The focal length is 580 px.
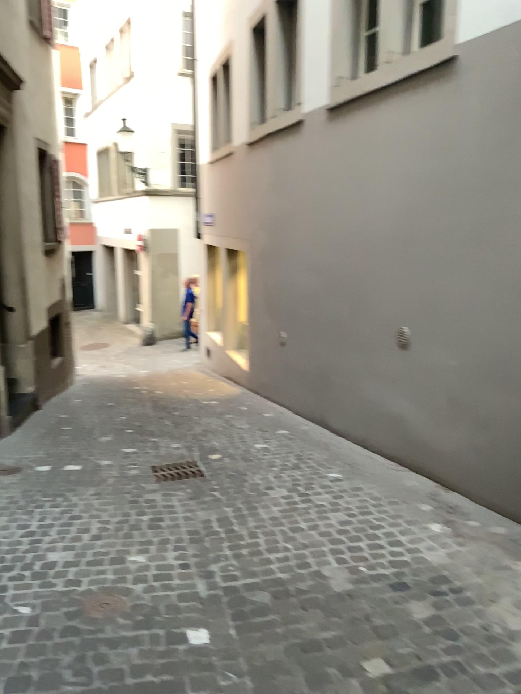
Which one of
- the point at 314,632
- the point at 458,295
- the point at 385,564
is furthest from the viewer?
the point at 458,295

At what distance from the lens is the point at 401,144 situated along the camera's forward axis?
13.5ft

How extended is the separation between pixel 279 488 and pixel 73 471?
1.59 meters

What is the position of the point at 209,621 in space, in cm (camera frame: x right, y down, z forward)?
(-21, 117, 242)

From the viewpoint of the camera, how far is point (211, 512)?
3.59 m

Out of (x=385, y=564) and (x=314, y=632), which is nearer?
(x=314, y=632)

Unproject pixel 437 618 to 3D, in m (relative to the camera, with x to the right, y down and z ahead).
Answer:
(0.72, 1.14, 2.37)

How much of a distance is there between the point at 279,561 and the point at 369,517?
0.73 metres

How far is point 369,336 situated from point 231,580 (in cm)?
254

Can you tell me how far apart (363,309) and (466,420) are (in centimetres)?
145

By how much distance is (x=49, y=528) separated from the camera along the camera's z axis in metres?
3.34

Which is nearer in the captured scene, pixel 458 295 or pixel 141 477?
pixel 458 295

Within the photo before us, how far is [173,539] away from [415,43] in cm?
354

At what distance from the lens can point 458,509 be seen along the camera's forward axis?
137 inches

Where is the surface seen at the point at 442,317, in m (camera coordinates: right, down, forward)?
(1.20, -0.15, 3.82)

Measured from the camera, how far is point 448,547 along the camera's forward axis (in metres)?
3.00

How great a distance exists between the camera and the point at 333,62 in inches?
196

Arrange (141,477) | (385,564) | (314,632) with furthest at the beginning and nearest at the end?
(141,477), (385,564), (314,632)

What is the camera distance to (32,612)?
245cm

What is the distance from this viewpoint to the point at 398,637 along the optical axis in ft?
7.41

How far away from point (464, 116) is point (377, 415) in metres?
2.31

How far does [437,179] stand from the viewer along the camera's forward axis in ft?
12.4
